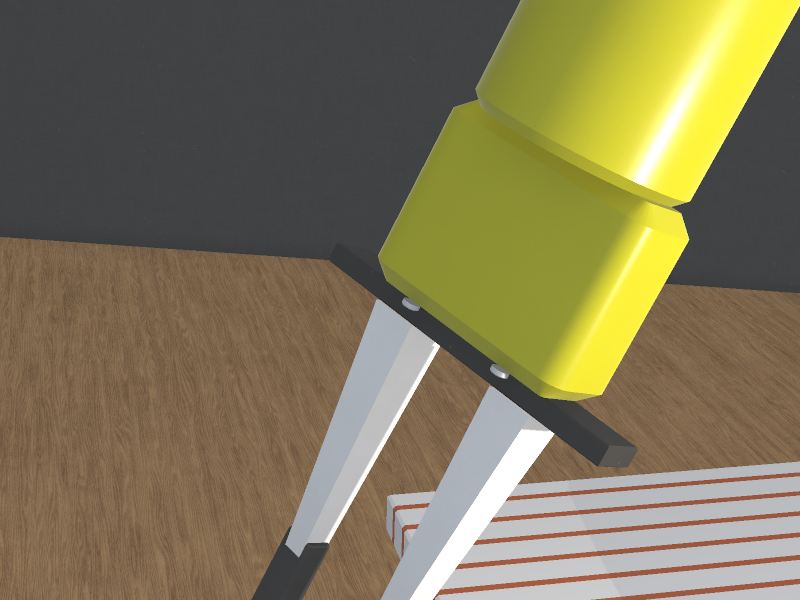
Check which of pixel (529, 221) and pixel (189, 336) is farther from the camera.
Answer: pixel (189, 336)
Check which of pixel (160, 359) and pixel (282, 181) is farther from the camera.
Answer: pixel (282, 181)
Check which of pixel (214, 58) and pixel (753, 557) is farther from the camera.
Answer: pixel (214, 58)
